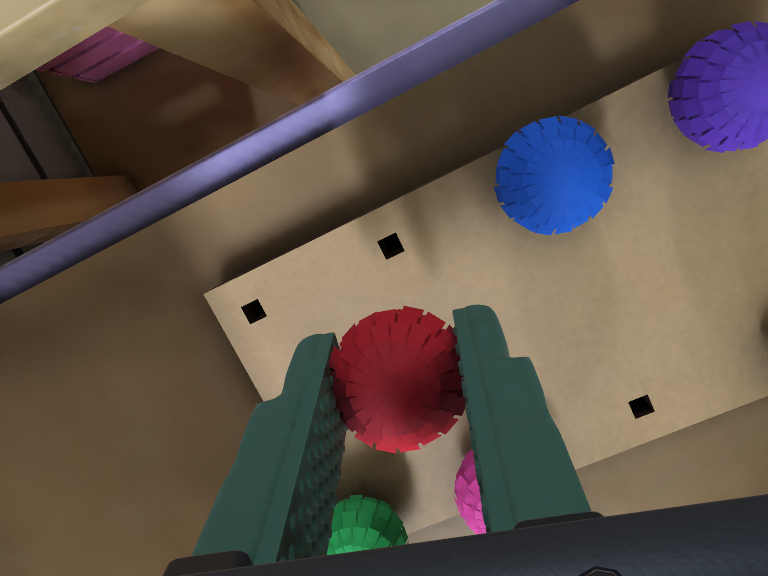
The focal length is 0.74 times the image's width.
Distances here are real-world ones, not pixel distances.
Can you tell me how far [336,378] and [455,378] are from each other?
1.08 inches

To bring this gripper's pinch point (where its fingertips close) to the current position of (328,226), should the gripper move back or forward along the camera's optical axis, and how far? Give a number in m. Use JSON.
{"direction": "forward", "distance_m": 0.060}

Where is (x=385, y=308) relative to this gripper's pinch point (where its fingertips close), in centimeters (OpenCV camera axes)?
(-0.4, -1.0, 5.0)

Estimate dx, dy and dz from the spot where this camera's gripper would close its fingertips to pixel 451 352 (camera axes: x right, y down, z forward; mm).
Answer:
(11, -2, -21)

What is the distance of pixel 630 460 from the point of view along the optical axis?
8.80 inches

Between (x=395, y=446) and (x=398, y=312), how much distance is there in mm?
32

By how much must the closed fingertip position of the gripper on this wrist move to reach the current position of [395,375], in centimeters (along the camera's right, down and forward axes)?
(-0.2, 0.2, -2.8)

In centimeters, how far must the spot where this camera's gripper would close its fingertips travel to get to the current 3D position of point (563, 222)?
6.1

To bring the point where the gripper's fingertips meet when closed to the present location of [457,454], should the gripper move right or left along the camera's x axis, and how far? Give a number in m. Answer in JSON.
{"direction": "right", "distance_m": 0.023}

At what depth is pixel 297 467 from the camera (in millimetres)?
101

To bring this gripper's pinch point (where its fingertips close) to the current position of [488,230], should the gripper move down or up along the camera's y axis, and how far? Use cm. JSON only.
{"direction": "up", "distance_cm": 3.7}

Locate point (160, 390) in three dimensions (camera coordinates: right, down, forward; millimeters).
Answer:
(-91, 42, 232)

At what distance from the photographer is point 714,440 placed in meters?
0.22

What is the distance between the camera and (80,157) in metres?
0.75

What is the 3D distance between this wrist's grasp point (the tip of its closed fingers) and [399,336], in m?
0.03

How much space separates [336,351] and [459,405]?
0.03 m

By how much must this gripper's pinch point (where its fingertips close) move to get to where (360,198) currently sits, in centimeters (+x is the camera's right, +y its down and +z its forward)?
(-1.3, -5.0, 5.7)

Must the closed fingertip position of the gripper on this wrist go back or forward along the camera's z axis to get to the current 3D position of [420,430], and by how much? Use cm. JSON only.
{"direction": "back", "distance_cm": 2.5}

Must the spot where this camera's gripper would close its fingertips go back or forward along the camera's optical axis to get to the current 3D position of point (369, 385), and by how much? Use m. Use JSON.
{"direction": "back", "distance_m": 0.027}

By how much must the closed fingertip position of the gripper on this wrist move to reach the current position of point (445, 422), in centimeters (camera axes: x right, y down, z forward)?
(0.9, 1.3, -2.3)
